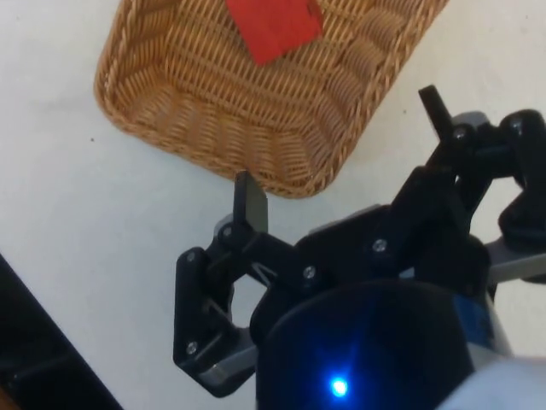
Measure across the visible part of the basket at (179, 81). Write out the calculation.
Actual size ≈ 20.6 cm
Opposite edges: (96, 98), (381, 98)
Size in the image = 381 - 96 = 285 px
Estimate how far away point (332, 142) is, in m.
0.40
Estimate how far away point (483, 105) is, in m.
0.43
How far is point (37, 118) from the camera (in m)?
0.47
